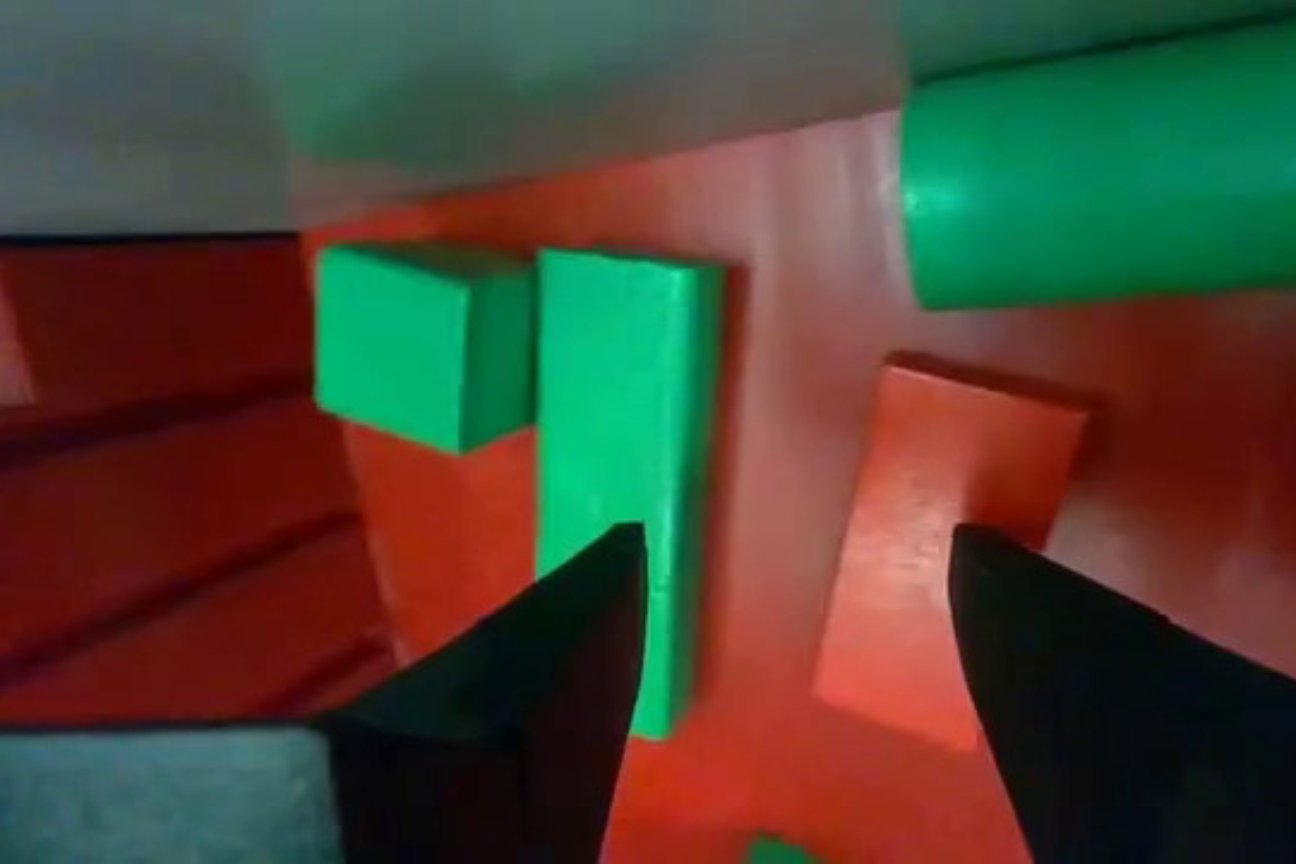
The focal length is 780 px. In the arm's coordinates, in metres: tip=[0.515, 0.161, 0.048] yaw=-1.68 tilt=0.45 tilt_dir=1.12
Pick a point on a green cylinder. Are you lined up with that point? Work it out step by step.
Green cylinder: at (1278, 154)
Spot straight below the gripper: (868, 511)
Gap right in the image ≈ 0.049 m
Gap up in the image ≈ 0.053 m
Image right, in the arm's axes = (cos(yaw), sin(yaw)) = (cos(-1.68), sin(-1.68)) = (-0.109, -0.994)
Image up, in the arm's axes = (-sin(yaw), cos(yaw)) = (0.994, -0.109)
Move = gap right · image right + gap up · image up = 0.049 · (-0.109, -0.994) + 0.053 · (0.994, -0.109) = (0.047, -0.054) m
Target = tip + move = (0.515, 0.161) + (0.047, -0.054) = (0.562, 0.107) m
Length of the move = √(0.047² + (-0.054)²) = 0.072 m
Lined up (within 0.02 m)? 0.072 ≥ 0.02, so no
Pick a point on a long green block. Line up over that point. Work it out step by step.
Long green block: at (632, 308)
Spot straight below the gripper: (868, 511)
Gap right in the image ≈ -0.039 m
Gap up in the image ≈ 0.033 m
Image right, in the arm's axes = (cos(yaw), sin(yaw)) = (cos(-1.68), sin(-1.68)) = (-0.109, -0.994)
Image up, in the arm's axes = (-sin(yaw), cos(yaw)) = (0.994, -0.109)
Move = gap right · image right + gap up · image up = -0.039 · (-0.109, -0.994) + 0.033 · (0.994, -0.109) = (0.037, 0.035) m
Target = tip + move = (0.515, 0.161) + (0.037, 0.035) = (0.552, 0.196) m
Length of the move = √(0.037² + 0.035²) = 0.051 m
Lined up before moving (within 0.02 m)? 0.051 ≥ 0.02, so no
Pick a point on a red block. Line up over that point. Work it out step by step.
Red block: at (973, 445)
Spot straight below the gripper: (868, 511)
Gap right in the image ≈ 0.016 m
Gap up in the image ≈ 0.013 m
Image right, in the arm's axes = (cos(yaw), sin(yaw)) = (cos(-1.68), sin(-1.68)) = (-0.109, -0.994)
Image up, in the arm's axes = (-sin(yaw), cos(yaw)) = (0.994, -0.109)
Move = gap right · image right + gap up · image up = 0.016 · (-0.109, -0.994) + 0.013 · (0.994, -0.109) = (0.011, -0.017) m
Target = tip + move = (0.515, 0.161) + (0.011, -0.017) = (0.526, 0.144) m
Length of the move = √(0.011² + (-0.017)²) = 0.02025 m
Lined up before moving (within 0.02 m)? 0.02025 ≥ 0.02, so no
